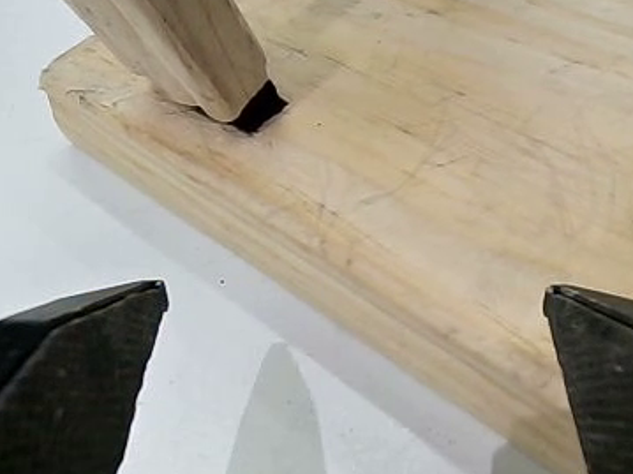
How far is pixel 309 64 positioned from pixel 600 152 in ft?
0.26

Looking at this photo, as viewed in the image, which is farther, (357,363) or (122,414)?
(357,363)

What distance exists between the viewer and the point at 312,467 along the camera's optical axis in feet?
0.37

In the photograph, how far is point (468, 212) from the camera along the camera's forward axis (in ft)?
0.38

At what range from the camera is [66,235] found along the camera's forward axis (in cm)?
15.9

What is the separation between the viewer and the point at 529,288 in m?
0.10

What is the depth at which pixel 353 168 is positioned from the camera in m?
0.13

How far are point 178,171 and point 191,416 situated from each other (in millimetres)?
61

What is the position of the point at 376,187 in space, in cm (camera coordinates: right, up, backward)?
(1.4, 1.1, -12.3)

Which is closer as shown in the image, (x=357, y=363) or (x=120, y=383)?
(x=120, y=383)

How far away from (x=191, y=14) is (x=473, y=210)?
0.242 feet

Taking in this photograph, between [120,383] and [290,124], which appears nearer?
[120,383]

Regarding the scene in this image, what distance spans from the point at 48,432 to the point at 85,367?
0.01 meters

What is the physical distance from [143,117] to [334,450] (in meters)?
0.10

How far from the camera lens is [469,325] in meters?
0.10

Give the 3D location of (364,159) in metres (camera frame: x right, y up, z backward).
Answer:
(0.012, 0.018, -0.128)

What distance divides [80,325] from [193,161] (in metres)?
0.07

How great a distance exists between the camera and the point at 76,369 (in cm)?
7.4

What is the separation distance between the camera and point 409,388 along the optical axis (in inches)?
4.79

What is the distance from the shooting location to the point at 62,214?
0.537ft

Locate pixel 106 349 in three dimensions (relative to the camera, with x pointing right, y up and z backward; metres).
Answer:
(-0.031, -0.017, -0.083)
